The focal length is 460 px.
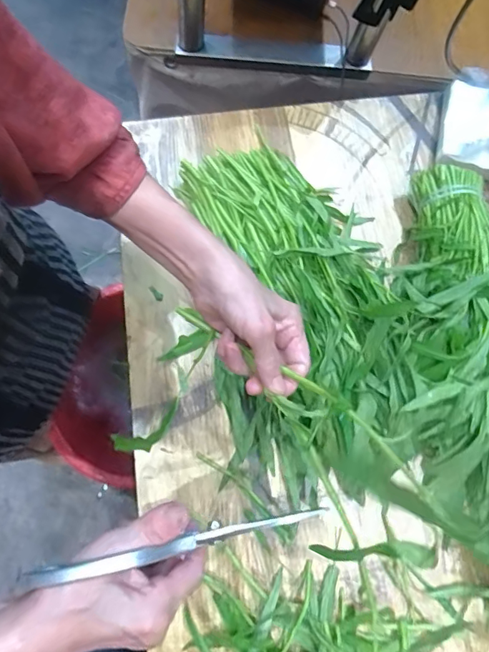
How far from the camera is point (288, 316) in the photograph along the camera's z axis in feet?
1.247

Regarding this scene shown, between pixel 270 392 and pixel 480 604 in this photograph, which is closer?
pixel 270 392

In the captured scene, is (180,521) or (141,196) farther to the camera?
(141,196)

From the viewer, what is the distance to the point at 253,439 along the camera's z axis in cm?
55.4

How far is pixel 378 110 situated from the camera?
0.632 metres

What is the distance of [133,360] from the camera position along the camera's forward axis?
556 mm

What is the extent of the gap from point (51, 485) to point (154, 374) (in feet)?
2.545

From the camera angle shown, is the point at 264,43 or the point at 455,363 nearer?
the point at 455,363

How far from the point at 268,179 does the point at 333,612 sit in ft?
1.529

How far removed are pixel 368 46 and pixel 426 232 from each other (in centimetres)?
34.1

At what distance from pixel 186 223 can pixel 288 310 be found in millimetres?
108

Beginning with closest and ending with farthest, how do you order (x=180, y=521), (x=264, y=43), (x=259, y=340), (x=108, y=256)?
1. (x=180, y=521)
2. (x=259, y=340)
3. (x=264, y=43)
4. (x=108, y=256)

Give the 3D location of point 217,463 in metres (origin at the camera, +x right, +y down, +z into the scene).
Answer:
(-0.033, 0.144, 0.550)

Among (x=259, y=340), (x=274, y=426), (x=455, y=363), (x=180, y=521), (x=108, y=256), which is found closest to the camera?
(x=180, y=521)

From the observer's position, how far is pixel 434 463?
0.552 metres

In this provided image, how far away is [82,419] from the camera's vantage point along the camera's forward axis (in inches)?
37.89

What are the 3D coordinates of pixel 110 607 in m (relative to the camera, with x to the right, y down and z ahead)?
(-0.083, 0.164, 0.315)

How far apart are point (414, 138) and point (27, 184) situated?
1.746 ft

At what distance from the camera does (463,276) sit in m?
0.498

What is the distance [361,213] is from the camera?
0.605 m

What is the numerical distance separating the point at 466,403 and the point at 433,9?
1.998 feet

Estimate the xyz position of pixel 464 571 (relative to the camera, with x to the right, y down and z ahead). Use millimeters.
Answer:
(223, 241, 550)

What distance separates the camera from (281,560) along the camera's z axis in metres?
0.540
